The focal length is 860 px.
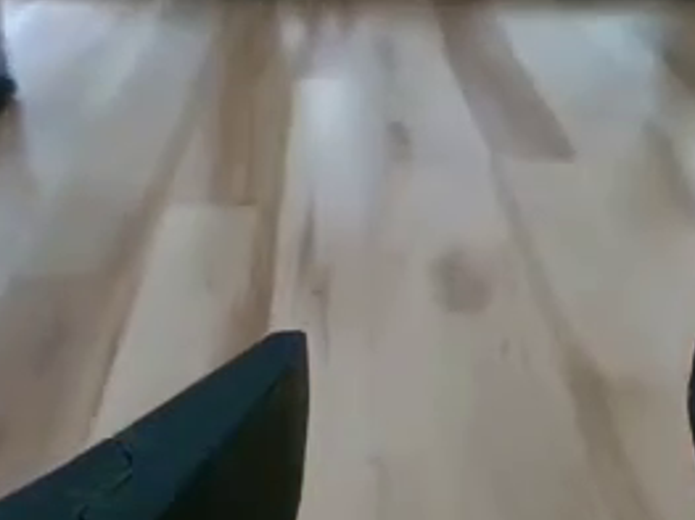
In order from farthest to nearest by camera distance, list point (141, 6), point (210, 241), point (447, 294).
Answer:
point (141, 6) > point (210, 241) > point (447, 294)

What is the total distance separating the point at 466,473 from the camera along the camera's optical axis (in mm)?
232

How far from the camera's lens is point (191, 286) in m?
0.30

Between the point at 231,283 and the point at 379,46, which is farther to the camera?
the point at 379,46

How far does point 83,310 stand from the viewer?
0.29 metres

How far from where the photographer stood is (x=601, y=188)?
1.200ft

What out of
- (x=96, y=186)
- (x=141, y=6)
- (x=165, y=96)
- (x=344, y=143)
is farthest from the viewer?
(x=141, y=6)

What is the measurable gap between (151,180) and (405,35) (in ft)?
0.76

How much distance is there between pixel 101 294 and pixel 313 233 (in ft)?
0.26

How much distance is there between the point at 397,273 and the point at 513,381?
0.220 feet

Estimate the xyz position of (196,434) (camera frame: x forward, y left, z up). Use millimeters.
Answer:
(78, 13, -15)

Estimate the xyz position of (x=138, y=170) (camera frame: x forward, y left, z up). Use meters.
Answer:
(0.375, 0.088, 0.039)

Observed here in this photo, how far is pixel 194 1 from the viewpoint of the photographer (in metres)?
0.58

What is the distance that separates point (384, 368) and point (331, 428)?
0.03 meters

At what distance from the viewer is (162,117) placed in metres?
0.42

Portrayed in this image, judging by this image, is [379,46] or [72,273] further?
[379,46]

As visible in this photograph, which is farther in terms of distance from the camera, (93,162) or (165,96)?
(165,96)

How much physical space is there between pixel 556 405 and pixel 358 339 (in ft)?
0.22

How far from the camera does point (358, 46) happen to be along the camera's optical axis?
20.16 inches

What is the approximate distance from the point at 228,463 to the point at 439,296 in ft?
0.74

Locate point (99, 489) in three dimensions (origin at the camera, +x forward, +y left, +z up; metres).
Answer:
(0.069, 0.019, -0.018)

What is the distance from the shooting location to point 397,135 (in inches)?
16.03

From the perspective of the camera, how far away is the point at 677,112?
0.44 metres
